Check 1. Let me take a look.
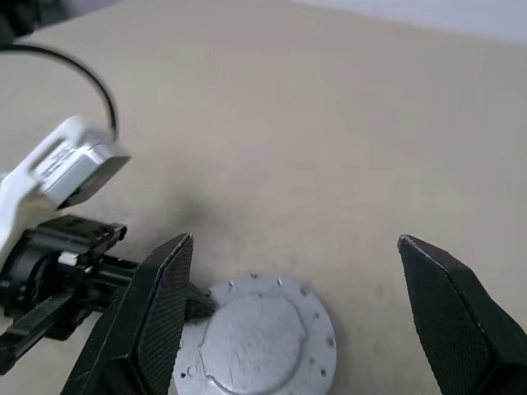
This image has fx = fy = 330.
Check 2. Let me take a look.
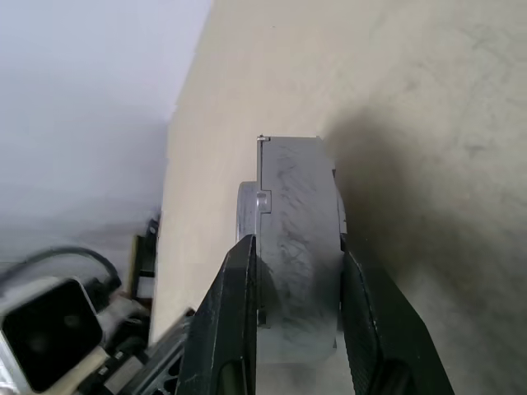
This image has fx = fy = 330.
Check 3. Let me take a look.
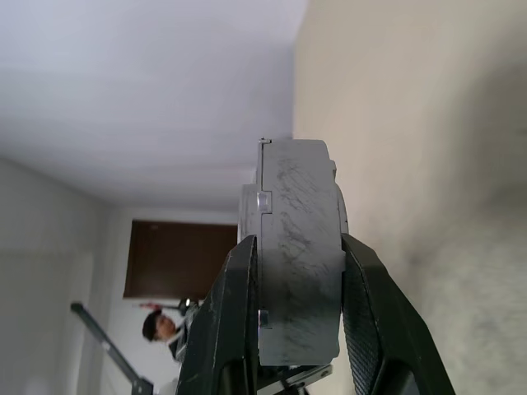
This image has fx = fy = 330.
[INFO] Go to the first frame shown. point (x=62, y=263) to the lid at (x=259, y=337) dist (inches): 4
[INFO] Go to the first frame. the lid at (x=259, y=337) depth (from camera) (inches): 7
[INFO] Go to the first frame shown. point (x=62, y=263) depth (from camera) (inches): 6
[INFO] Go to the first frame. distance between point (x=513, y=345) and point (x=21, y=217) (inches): 7
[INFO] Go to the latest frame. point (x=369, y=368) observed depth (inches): 3
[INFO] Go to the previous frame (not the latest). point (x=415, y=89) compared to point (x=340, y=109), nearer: point (x=415, y=89)
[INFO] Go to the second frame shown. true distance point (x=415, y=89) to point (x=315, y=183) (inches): 2
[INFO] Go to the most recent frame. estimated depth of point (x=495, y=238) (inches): 6
